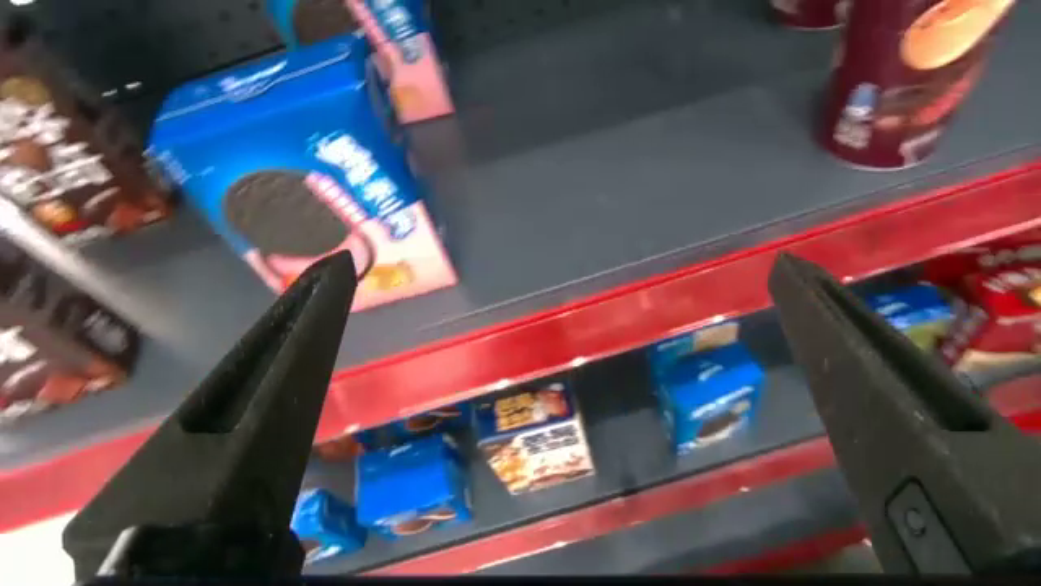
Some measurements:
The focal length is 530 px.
Direction check: does moving the blue cookie box near (709, 380) to the dark blue cracker box near (410, 489) mean going left or right in the image?
left
Is the width of the dark blue cracker box near (410, 489) too great for fingers that open to 2.4 inches? True or false?
true
With the blue cookie box near (709, 380) as the fixed target, is the dark blue cracker box near (410, 489) moved down or up in the image?
up
